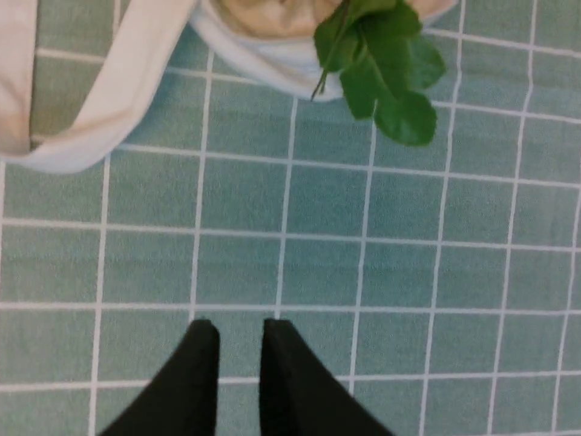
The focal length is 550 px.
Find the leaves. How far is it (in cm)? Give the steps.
Position in the image: (381, 72)
Edges: (322, 73), (443, 73)
Apparent span = 443 - 322 = 121 px
Actual span ≈ 4.9 cm
Distance from the camera = focal length * actual span / apparent span = 550 * 4.9 / 121 = 22.3 cm
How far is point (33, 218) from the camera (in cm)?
26.0
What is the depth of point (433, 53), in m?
0.220
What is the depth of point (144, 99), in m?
0.230
